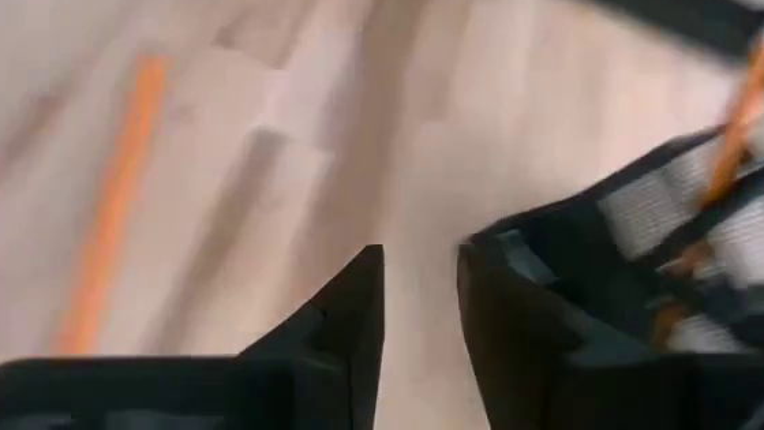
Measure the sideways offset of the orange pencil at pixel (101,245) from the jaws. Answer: Left 0.141m
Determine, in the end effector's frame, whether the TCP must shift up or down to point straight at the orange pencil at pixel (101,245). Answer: Down
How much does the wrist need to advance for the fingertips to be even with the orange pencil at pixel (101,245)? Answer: 0.084m
